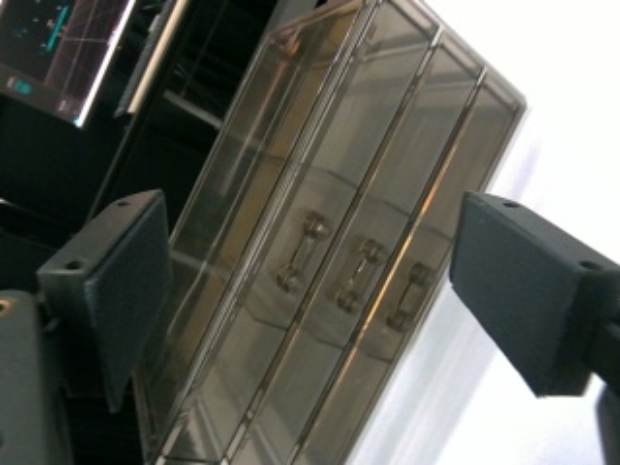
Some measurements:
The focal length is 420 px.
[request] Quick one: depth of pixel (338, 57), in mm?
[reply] 176 mm
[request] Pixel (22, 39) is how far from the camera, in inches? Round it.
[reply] 48 in
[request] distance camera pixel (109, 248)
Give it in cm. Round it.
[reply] 8 cm
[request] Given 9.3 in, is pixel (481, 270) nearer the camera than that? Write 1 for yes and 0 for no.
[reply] 1
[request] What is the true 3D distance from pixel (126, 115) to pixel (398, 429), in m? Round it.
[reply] 1.25 m
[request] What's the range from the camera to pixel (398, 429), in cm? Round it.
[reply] 21 cm
